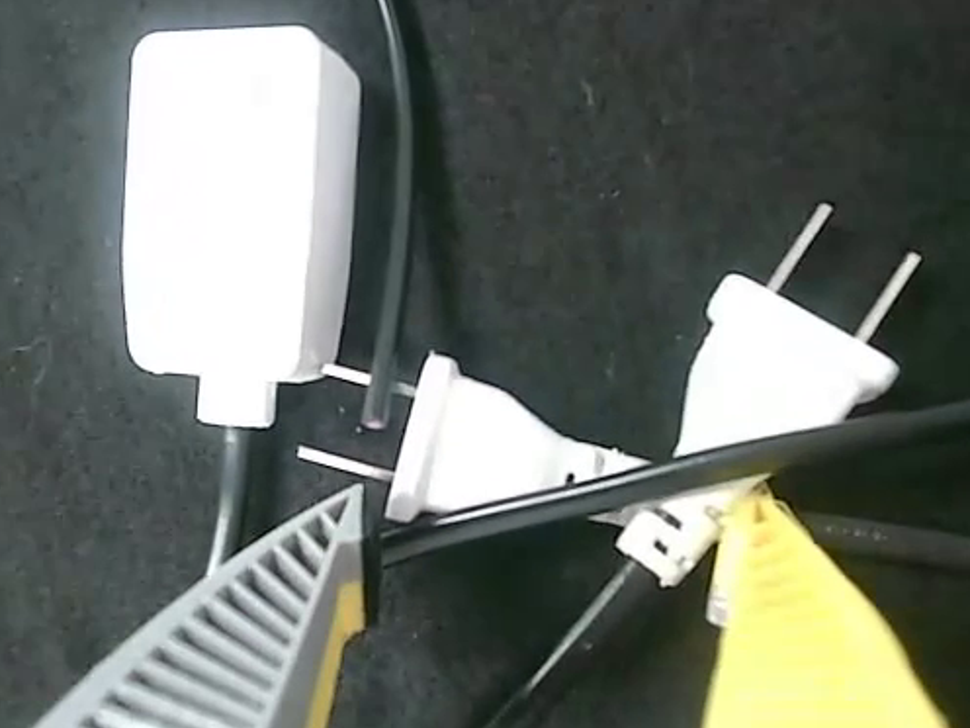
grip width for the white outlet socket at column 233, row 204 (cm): 3.3
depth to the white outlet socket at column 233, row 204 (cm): 12.6
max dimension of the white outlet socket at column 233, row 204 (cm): 5.7
